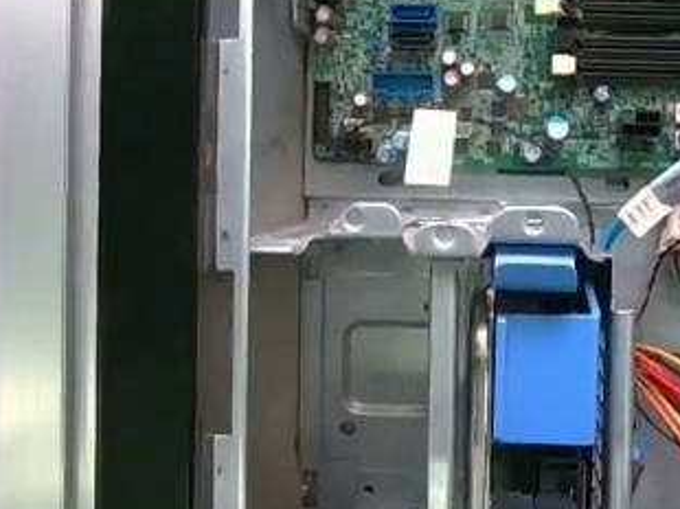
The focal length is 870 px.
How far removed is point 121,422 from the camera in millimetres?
171

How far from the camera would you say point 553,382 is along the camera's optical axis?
17.2cm

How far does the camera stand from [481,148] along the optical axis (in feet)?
1.010

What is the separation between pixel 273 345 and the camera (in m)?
0.297

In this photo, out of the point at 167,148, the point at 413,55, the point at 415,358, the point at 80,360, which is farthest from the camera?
the point at 80,360

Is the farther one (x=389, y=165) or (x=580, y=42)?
(x=389, y=165)

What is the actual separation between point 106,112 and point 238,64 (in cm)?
2.6

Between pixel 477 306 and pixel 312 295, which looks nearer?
pixel 477 306

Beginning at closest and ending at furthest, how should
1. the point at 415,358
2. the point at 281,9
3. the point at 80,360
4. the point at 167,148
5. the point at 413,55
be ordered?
the point at 167,148, the point at 281,9, the point at 413,55, the point at 415,358, the point at 80,360

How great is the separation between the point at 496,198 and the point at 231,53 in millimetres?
165

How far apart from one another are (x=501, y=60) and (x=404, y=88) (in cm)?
3.6

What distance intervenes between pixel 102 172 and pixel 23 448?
0.770 feet

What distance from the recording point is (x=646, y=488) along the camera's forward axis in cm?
31.9

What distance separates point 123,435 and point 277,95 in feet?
0.472

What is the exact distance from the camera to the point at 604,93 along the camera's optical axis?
288 millimetres

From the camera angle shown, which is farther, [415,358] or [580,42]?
[415,358]

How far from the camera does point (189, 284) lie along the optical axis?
6.58 inches

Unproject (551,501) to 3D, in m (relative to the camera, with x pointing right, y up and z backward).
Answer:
(0.038, -0.044, -0.153)

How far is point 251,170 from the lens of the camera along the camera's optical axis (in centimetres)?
17.2

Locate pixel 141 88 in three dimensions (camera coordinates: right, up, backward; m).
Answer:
(-0.036, 0.031, -0.165)

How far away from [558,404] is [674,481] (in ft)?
0.574

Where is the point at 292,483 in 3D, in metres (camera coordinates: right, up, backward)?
(-0.016, -0.081, -0.319)

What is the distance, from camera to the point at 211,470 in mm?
176
